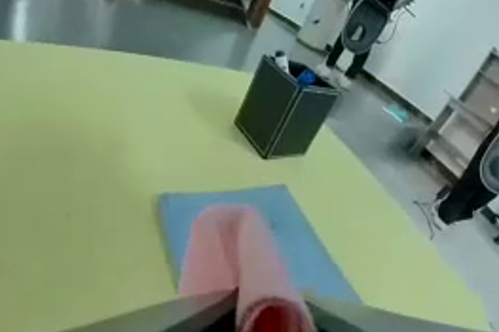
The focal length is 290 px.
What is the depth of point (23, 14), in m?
1.317
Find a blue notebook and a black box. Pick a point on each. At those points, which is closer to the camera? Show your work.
Blue notebook: at (312, 268), depth ≈ 25.6 cm
Black box: at (281, 112), depth ≈ 36.0 cm
Comparison: 25.6 < 36.0
Closer to the camera: blue notebook
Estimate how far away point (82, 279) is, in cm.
17.7
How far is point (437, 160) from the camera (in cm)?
261.3
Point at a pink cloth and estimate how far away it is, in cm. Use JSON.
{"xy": [230, 251], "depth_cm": 11.2}
